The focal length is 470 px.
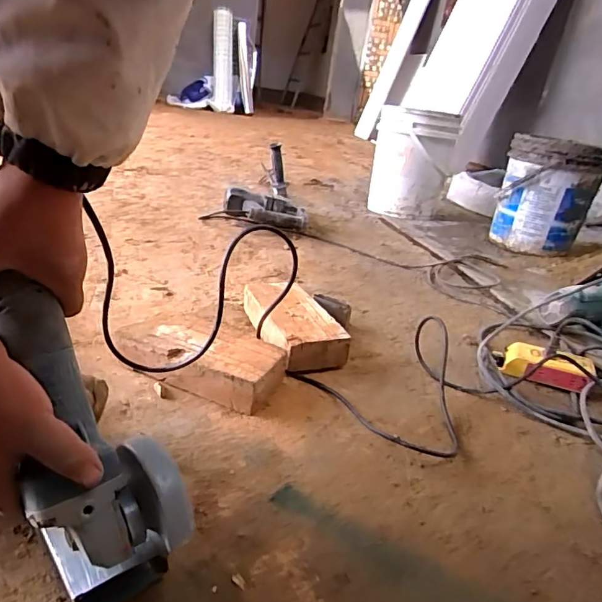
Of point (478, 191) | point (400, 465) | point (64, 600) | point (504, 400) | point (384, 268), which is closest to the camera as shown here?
point (64, 600)

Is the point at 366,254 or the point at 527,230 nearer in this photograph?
the point at 366,254

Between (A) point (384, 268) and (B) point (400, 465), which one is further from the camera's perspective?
(A) point (384, 268)

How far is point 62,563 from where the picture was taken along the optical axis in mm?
379

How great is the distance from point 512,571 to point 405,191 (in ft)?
4.921

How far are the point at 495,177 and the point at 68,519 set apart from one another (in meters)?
2.530

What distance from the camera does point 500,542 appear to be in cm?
52.8

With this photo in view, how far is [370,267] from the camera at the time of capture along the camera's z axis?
1.325 meters

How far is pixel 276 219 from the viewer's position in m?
1.424

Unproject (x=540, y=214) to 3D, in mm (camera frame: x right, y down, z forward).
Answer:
(797, -287, 1608)

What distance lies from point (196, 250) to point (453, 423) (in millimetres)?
799

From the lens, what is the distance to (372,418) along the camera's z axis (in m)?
0.694

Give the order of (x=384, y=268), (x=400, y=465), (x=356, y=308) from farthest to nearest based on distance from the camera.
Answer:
(x=384, y=268)
(x=356, y=308)
(x=400, y=465)

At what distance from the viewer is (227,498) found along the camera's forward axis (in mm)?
516

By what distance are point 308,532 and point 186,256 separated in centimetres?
82.6

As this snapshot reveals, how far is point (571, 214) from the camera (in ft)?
5.426

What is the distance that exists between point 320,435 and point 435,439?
0.180 metres

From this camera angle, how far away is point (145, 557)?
1.322ft

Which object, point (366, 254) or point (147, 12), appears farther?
point (366, 254)

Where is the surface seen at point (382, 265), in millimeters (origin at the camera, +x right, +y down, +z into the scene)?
(232, -100, 1356)

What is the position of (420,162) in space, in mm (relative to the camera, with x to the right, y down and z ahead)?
(448, -521, 1819)

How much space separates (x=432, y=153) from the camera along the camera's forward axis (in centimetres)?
181.0

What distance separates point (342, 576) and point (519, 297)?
1.018m
